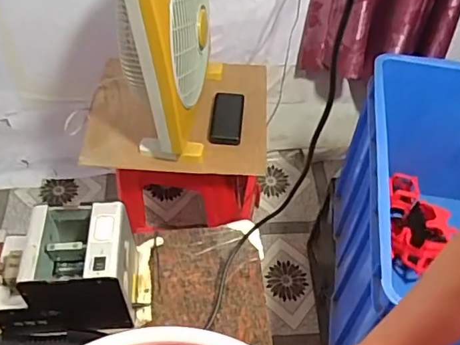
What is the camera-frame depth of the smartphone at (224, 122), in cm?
121.2
